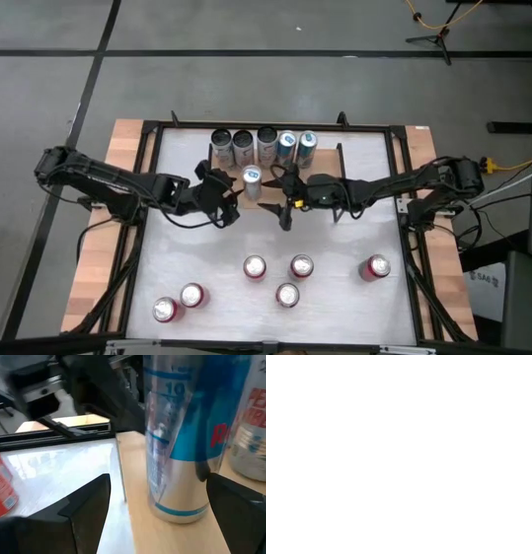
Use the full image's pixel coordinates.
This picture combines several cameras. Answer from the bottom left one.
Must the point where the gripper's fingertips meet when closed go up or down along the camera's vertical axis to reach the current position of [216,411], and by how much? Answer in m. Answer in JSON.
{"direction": "up", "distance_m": 0.038}

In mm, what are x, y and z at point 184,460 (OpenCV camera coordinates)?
(29, 3, 98)

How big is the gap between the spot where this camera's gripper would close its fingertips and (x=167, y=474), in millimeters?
8

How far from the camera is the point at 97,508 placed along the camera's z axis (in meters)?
0.082

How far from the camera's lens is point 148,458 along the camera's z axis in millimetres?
119

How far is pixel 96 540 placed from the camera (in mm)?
82

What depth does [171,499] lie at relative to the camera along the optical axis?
12.2 cm

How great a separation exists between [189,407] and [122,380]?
0.082 meters

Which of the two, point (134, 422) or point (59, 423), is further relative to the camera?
point (59, 423)

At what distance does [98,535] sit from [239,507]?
66 mm

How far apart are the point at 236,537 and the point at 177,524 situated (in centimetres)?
6.4

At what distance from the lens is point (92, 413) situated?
0.541 ft

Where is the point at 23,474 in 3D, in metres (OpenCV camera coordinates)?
(-0.266, 0.049, 0.446)

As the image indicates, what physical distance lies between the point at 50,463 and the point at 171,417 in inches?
17.77

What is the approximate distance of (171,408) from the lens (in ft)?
0.276

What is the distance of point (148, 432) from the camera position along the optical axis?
106mm

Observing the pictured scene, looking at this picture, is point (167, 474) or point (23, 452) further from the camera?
point (23, 452)

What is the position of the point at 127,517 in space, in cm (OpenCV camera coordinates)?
(-1.0, 11.6, 33.2)

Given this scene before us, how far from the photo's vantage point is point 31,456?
49.8cm

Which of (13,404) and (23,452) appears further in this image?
(23,452)

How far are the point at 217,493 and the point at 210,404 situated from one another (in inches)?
1.85

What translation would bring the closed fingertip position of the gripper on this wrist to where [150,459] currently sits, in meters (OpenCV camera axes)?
(-0.004, -0.014, 0.006)

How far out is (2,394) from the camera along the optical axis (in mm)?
431

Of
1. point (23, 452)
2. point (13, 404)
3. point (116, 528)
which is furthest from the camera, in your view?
point (23, 452)

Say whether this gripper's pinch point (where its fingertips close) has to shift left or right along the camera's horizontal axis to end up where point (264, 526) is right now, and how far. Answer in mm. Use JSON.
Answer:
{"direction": "right", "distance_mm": 33}

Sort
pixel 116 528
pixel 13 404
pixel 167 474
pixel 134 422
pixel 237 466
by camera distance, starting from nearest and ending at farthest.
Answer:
pixel 167 474 < pixel 134 422 < pixel 237 466 < pixel 116 528 < pixel 13 404

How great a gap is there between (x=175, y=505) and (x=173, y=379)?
8.4cm
